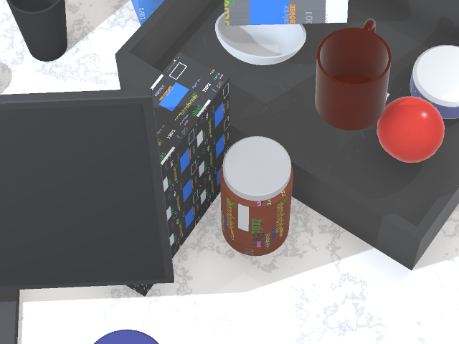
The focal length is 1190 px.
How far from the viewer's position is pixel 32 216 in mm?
1042

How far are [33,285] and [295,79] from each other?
417 millimetres

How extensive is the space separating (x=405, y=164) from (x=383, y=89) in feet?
0.386

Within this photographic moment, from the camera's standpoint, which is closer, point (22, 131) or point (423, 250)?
point (22, 131)

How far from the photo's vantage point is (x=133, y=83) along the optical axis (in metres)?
1.360

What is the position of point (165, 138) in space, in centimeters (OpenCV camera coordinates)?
(-6.1, -3.2, 112.7)

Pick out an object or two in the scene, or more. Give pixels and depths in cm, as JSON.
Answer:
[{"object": "bowl", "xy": [261, 41], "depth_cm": 138.0}]

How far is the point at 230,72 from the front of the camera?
4.610 ft

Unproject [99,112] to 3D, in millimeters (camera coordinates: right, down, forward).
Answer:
(-98, -45, 896)

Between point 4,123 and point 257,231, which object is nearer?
point 4,123

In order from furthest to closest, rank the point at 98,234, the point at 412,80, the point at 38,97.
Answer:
the point at 412,80 → the point at 98,234 → the point at 38,97

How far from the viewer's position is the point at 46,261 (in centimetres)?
112.5

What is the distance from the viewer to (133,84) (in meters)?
1.363

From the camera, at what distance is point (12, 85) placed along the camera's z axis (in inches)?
55.20

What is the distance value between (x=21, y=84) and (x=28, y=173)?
17.71 inches

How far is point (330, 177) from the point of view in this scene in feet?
4.114

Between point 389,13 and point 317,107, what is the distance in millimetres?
205

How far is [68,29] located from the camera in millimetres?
1441
